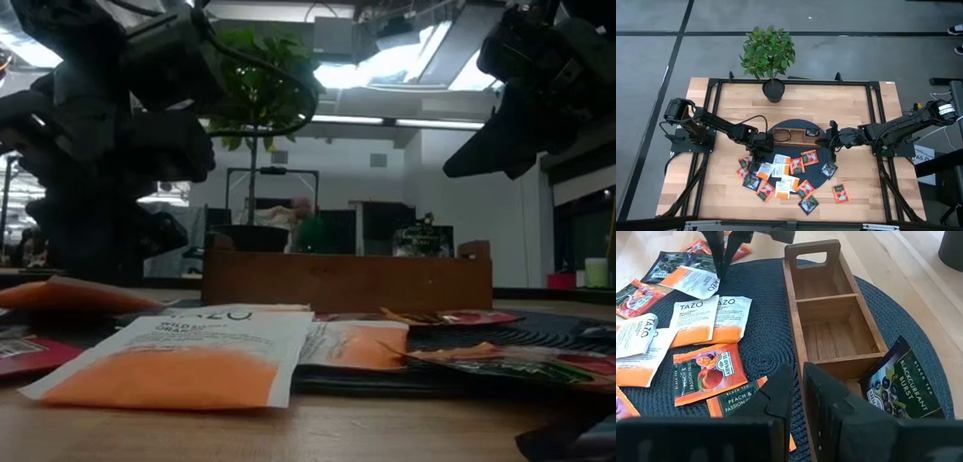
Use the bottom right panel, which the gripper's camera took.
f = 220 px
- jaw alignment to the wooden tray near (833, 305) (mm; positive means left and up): -49, +4
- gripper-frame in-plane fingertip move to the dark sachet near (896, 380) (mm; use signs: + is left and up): -75, -30
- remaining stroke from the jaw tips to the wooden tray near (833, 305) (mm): 147
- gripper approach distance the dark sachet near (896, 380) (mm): 46
